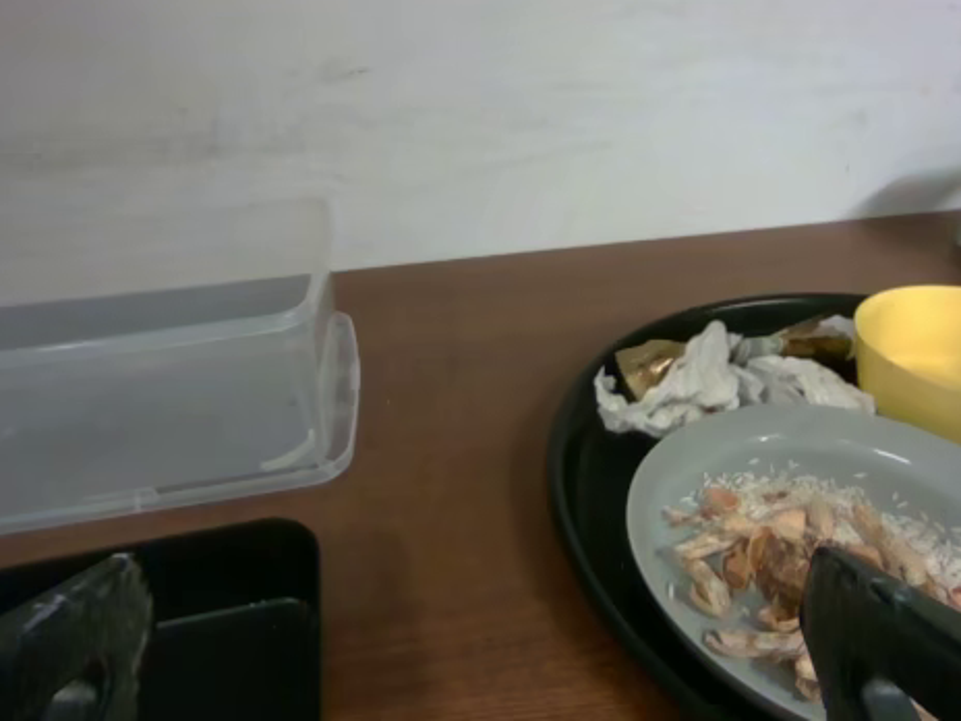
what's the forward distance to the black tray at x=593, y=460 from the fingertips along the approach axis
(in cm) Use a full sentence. Ignoring sideways offset, the black tray at x=593, y=460 is ahead of the fingertips along the gripper's pointing direction by 22.9 centimetres.
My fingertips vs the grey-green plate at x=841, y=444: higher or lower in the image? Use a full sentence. In the image, the fingertips appear lower than the grey-green plate at x=841, y=444.
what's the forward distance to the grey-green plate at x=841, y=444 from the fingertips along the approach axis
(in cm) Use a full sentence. Ignoring sideways offset, the grey-green plate at x=841, y=444 is ahead of the fingertips along the gripper's pointing direction by 22.1 centimetres.
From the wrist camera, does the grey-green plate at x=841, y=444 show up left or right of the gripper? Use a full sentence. To center on the grey-green plate at x=841, y=444, the arm must translate right.
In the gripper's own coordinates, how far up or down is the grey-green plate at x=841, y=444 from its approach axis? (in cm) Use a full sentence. The TCP, moving up or down in the gripper's frame to center on the grey-green plate at x=841, y=444, needs to go 12.5 centimetres down.
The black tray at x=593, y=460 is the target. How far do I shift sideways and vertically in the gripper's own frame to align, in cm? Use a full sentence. The alignment correction needed for the black tray at x=593, y=460 in the end effector's frame is 6.0 centimetres to the right and 14.2 centimetres down.
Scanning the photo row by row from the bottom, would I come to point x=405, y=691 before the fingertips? Yes.
